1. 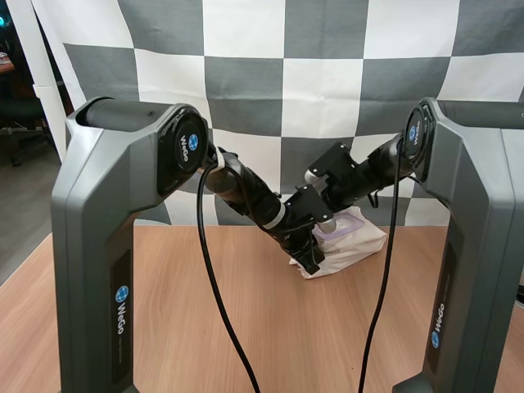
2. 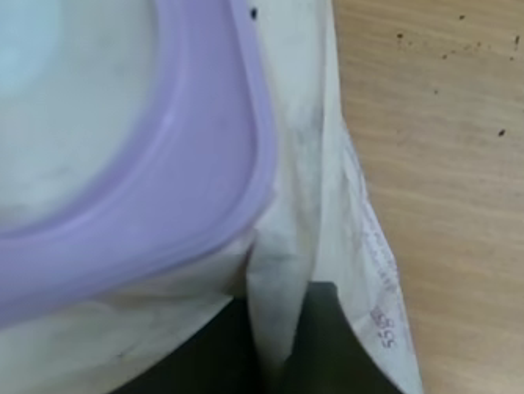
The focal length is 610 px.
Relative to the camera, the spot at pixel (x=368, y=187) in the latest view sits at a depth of 0.16 meters.
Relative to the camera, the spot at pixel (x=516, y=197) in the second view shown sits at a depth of 0.15 meters.
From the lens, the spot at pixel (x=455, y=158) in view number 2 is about 0.16 meters away.
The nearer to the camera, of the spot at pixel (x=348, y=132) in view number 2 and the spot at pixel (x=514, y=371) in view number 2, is the spot at pixel (x=514, y=371) in view number 2.
